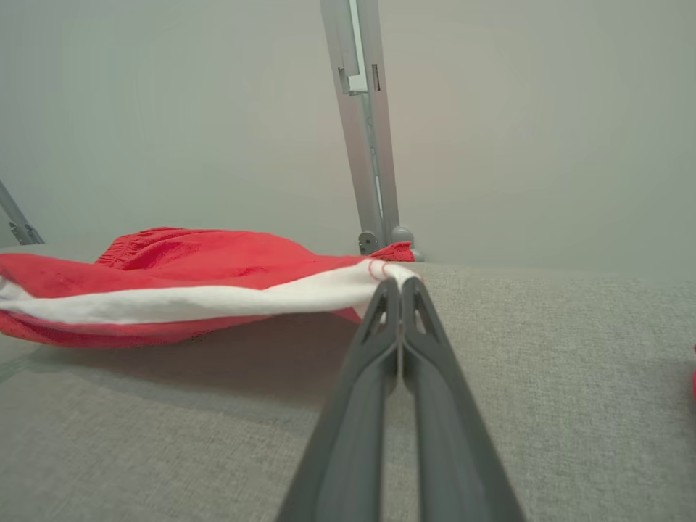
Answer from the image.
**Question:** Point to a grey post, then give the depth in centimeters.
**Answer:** (366, 144), 49.5 cm

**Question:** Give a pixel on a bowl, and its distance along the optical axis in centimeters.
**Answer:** Not visible

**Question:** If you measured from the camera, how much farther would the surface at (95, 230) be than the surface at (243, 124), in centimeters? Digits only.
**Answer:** 24.8

